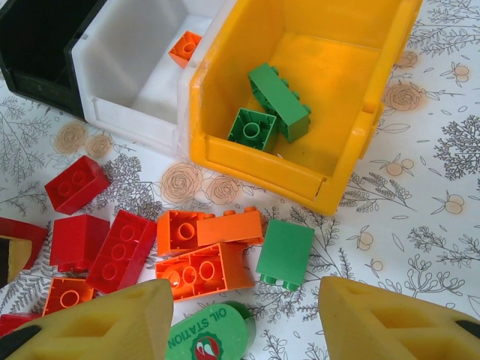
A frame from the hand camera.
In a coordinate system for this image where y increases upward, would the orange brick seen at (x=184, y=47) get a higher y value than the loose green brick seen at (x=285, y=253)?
Yes
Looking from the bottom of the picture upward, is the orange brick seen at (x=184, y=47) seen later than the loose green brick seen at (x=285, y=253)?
Yes
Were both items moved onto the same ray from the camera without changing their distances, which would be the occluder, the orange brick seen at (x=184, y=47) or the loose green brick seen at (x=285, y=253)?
The loose green brick
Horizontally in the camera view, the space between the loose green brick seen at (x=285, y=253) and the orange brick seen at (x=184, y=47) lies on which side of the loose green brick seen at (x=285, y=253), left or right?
Left
